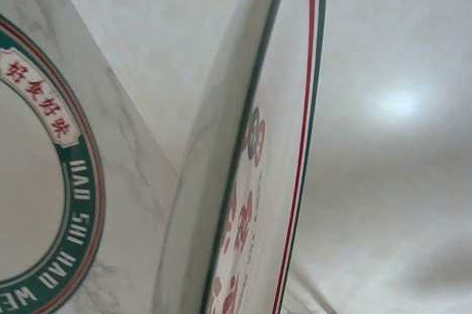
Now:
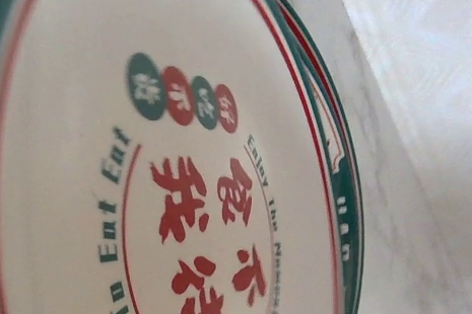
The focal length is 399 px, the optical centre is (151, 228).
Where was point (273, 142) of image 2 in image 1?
[29, 122]
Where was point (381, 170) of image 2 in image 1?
[140, 161]
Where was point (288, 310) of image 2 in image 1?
[46, 223]
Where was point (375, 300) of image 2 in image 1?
[142, 247]
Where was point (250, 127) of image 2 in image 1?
[11, 111]
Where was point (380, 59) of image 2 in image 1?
[130, 86]
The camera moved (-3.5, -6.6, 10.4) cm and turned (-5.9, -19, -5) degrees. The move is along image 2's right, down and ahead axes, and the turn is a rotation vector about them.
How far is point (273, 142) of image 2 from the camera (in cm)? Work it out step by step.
In image 1: (29, 122)
Lens distortion: small
Without the rotation = (29, 122) rotated by (5.9, 19, 5) degrees = (174, 77)
Disparity in x = 174 - 273 = -99 px
Pixels from centre = 174 - 151 = 23 px
Depth = (focal length * move right - pixels from centre * move ahead) / disparity = (399 * (-3.5) - 23 * 10.4) / (-99) = (-1396.5 - 239.2) / (-99) = -1635.7 / (-99) = 16.5 cm
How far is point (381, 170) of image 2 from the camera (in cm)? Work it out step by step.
In image 1: (140, 161)
Lens distortion: small
Without the rotation = (140, 161) rotated by (5.9, 19, 5) degrees = (286, 118)
Disparity in x = 286 - 381 = -95 px
Pixels from centre = 286 - 151 = 135 px
Depth = (focal length * move right - pixels from centre * move ahead) / disparity = (399 * (-3.5) - 135 * 10.4) / (-95) = (-1396.5 - 1404) / (-95) = -2800.5 / (-95) = 29.5 cm
